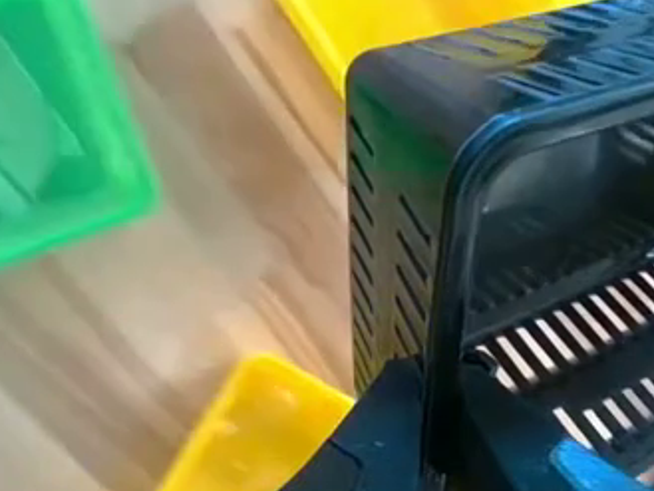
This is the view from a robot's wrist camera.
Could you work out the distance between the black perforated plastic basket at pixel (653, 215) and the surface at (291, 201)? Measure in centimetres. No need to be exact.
17

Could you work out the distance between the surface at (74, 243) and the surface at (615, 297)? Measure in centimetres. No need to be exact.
22

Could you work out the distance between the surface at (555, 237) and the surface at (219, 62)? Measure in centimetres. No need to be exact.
19

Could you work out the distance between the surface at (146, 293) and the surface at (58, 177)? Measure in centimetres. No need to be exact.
6

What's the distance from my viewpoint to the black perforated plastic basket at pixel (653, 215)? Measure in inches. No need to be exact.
7

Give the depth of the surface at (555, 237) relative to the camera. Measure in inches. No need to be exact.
7

